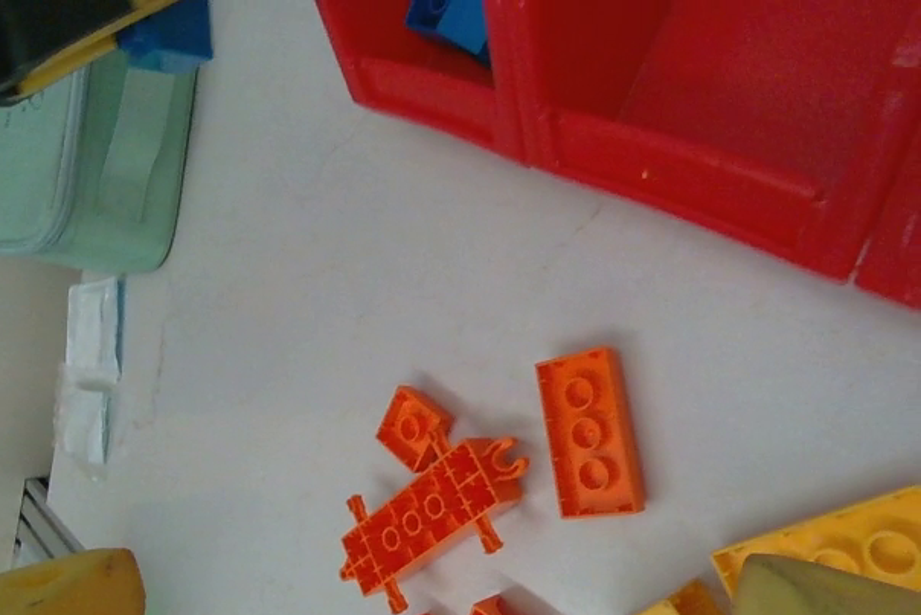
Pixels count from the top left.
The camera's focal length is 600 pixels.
Which horizontal direction in the image must a gripper holding the orange two-by-three brick at (583, 392) go to deliver it to the blue lego at (170, 41), left or right?
Answer: left
To move the blue lego at (170, 41) farther from the frame's centre, would a right or left pan of the camera help?
Answer: right
Treating the image as a 2D array with row 0 at the bottom, is the orange two-by-three brick at (583, 392) in a lower-numbered row than the blue lego at (170, 41)?
Answer: yes
